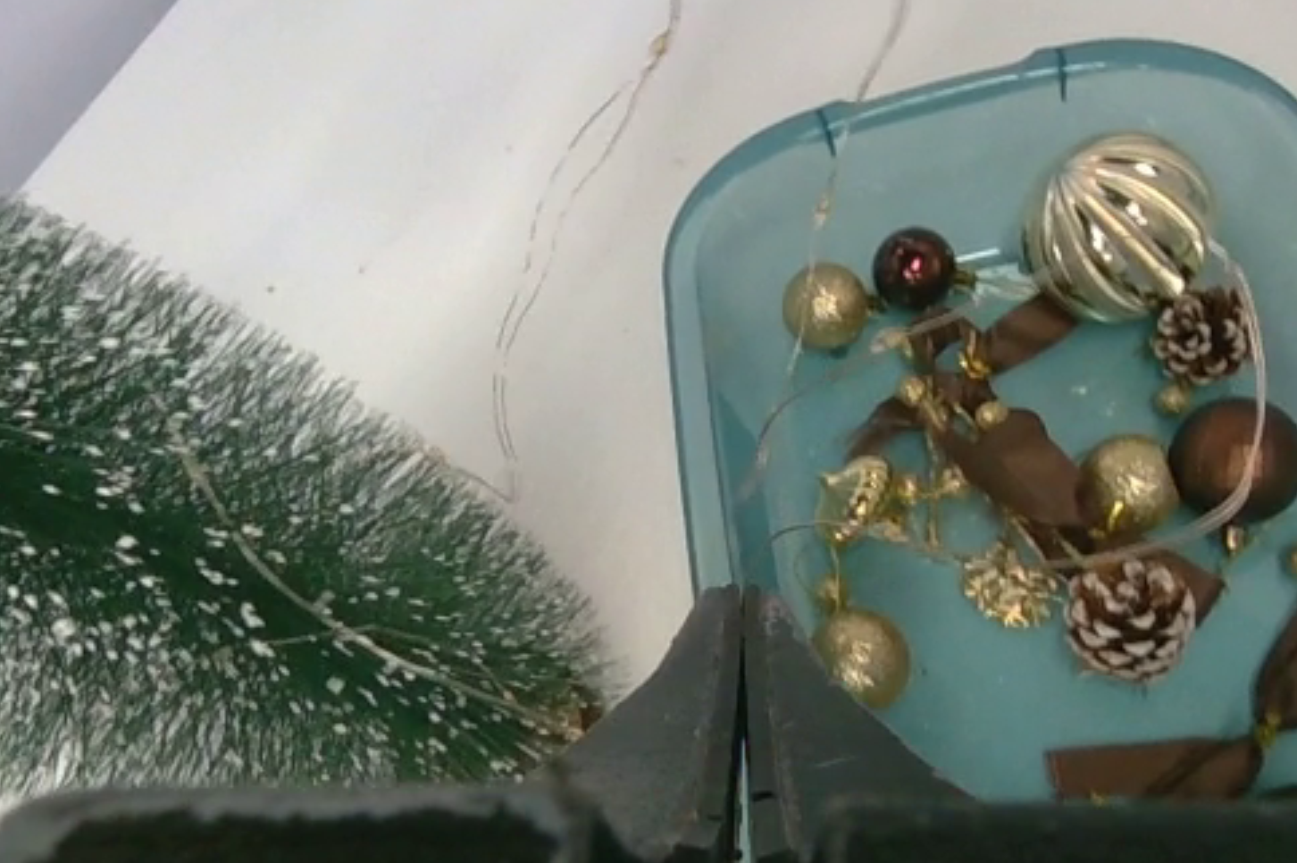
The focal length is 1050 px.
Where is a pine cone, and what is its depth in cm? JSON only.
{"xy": [1129, 609], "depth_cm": 35.3}
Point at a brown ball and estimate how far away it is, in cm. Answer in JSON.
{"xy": [1212, 440], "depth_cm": 37.5}
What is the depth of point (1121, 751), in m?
0.365
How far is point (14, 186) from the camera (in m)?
0.719
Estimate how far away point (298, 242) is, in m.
0.598
